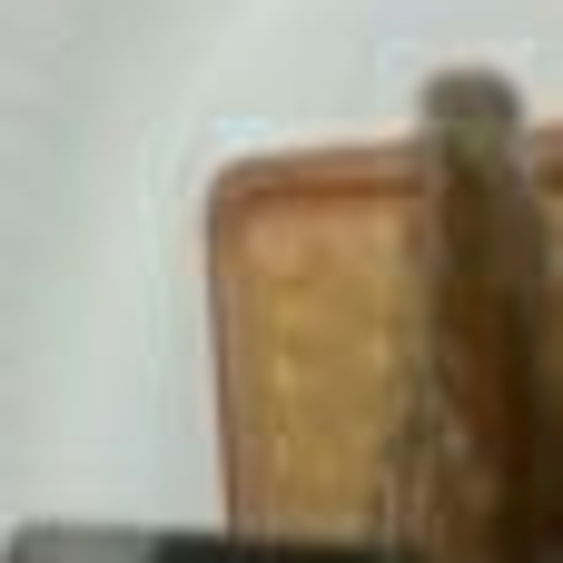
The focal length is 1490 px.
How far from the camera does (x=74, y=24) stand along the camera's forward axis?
15.3cm

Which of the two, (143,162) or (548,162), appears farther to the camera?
(143,162)

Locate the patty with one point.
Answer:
[469,548]

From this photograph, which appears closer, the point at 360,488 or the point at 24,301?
the point at 360,488

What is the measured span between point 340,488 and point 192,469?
4.8 centimetres

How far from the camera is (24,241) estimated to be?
0.546 feet

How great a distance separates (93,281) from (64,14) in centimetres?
2.9

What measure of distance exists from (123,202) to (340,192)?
0.049 metres

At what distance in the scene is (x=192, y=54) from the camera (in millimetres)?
148

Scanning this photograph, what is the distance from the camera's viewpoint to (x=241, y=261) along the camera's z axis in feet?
0.400

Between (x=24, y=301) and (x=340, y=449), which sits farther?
(x=24, y=301)

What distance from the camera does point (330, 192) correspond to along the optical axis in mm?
116

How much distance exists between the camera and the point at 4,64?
0.520 ft

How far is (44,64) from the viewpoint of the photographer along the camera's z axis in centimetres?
15.7

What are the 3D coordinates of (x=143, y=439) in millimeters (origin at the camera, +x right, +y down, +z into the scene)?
(-15, 18, 168)

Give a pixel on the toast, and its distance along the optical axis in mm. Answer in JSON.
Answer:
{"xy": [301, 370], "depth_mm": 119}

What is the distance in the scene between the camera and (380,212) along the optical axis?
112 mm

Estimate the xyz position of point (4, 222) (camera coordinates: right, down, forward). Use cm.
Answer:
(-3.0, -0.6, 16.6)
